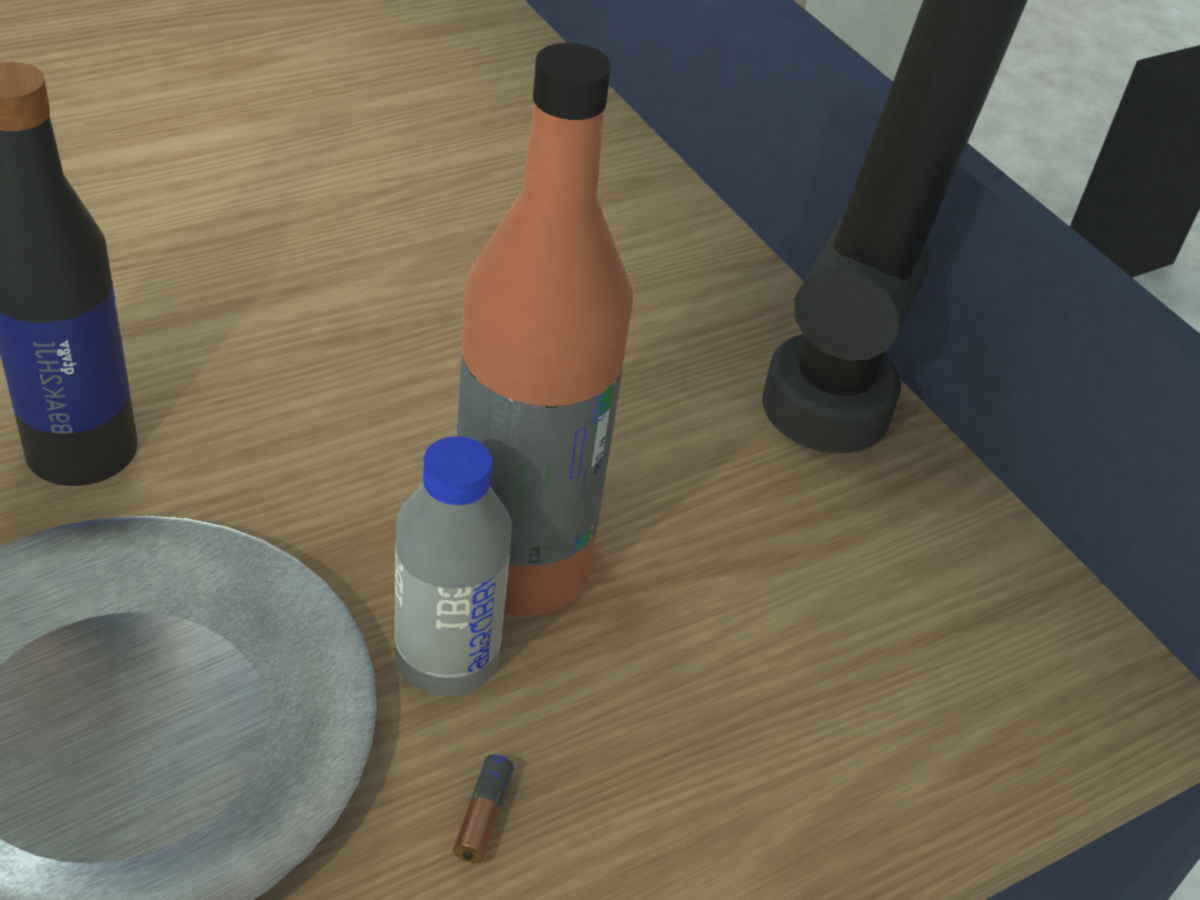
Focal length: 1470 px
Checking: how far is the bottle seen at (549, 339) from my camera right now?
63.3 cm

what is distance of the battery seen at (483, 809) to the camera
66.4 cm

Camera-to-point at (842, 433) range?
86.0 cm

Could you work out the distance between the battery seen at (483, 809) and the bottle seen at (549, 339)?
21.5 cm

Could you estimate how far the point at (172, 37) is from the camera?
113.0 cm

